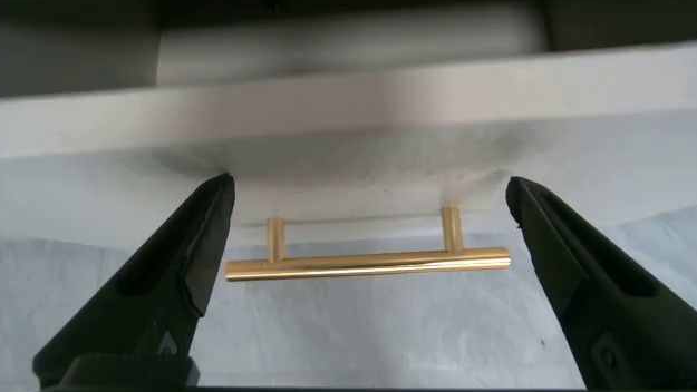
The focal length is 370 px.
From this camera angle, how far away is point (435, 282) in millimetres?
613

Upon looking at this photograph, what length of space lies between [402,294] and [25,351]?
2.351 ft

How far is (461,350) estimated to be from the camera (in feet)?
1.923

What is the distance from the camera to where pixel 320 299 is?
63.7 centimetres

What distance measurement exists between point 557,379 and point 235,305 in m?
0.545

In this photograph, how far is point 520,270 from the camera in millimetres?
604

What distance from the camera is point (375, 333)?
0.607 m

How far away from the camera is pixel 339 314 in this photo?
2.045 feet

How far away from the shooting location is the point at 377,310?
0.616 meters

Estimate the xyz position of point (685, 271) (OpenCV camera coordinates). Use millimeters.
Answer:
(549, 123, 597)

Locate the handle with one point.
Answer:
(368, 263)

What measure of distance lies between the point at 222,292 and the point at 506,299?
49.8 cm

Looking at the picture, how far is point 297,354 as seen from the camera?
617 millimetres

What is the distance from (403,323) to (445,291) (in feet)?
0.290

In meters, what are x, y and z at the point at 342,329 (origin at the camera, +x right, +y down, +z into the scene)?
(-0.011, 0.226, 0.616)
